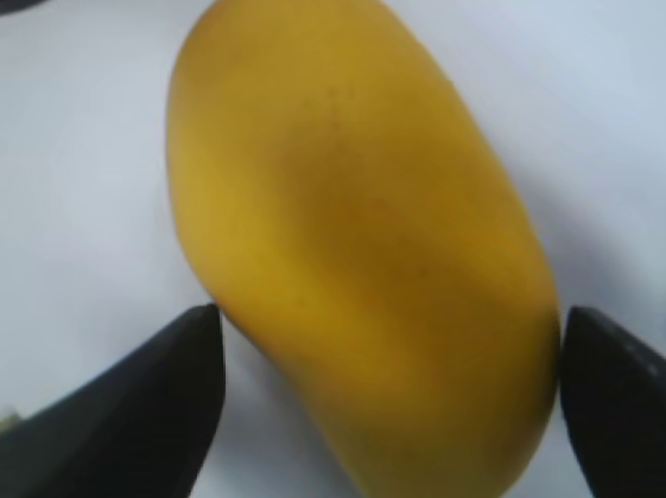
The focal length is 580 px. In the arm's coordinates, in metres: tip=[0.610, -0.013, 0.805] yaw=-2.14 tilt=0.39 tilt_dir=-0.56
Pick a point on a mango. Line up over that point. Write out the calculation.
Mango: at (355, 249)
Going straight down, the gripper lands at: (388, 345)
Gap right in the image ≈ -0.005 m
Gap up in the image ≈ 0.021 m
Image right, in the arm's axes = (cos(yaw), sin(yaw)) = (cos(-2.14), sin(-2.14)) = (-0.539, -0.842)
Image up, in the arm's axes = (-sin(yaw), cos(yaw)) = (0.842, -0.539)
Move = gap right × image right + gap up × image up = -0.005 × (-0.539, -0.842) + 0.021 × (0.842, -0.539) = (0.020, -0.007) m
Goal = tip + move = (0.610, -0.013) + (0.020, -0.007) = (0.630, -0.020) m
Distance to move = √(0.020² + (-0.007)²) = 0.021 m
Lined up before moving (within 0.02 m)? 0.021 ≥ 0.02, so no
